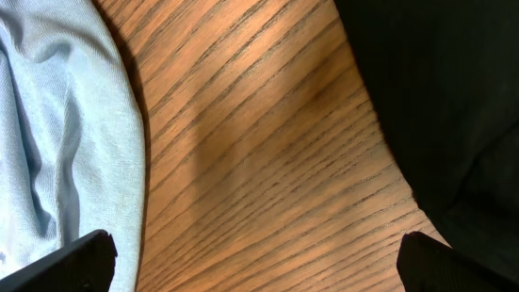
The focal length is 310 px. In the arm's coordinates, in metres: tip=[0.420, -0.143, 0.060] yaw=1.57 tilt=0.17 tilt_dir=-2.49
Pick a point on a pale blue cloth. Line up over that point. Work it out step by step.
Pale blue cloth: pixel (50, 137)
Where the gripper would land: (270, 166)
Offset right in the image ≈ -0.123 m
Offset up in the image ≈ 0.011 m
Image right, in the arm's axes = (cos(yaw), sin(yaw)) = (cos(1.57), sin(1.57)) = (0.001, 1.000)
Image up, in the arm's axes = (-sin(yaw), cos(yaw)) = (-1.000, 0.001)
Move = offset right × image right + offset up × image up = -0.123 × (0.001, 1.000) + 0.011 × (-1.000, 0.001) = (-0.011, -0.123) m
Target = tip + move = (0.420, -0.143) + (-0.011, -0.123) = (0.409, -0.266) m
Length of the move = √((-0.011)² + (-0.123)²) = 0.123 m
Lined up already (within 0.02 m)? 0.123 ≥ 0.02, so no
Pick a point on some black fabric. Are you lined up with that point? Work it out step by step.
Black fabric: pixel (452, 27)
Where the gripper would land: (270, 166)
Offset right in the image ≈ 0.076 m
Offset up in the image ≈ 0.068 m
Image right, in the arm's axes = (cos(yaw), sin(yaw)) = (cos(1.57), sin(1.57)) = (0.001, 1.000)
Image up, in the arm's axes = (-sin(yaw), cos(yaw)) = (-1.000, 0.001)
Move = offset right × image right + offset up × image up = 0.076 × (0.001, 1.000) + 0.068 × (-1.000, 0.001) = (-0.068, 0.076) m
Target = tip + move = (0.420, -0.143) + (-0.068, 0.076) = (0.352, -0.067) m
Length of the move = √((-0.068)² + 0.076²) = 0.102 m
Lined up (within 0.02 m)? 0.102 ≥ 0.02, so no
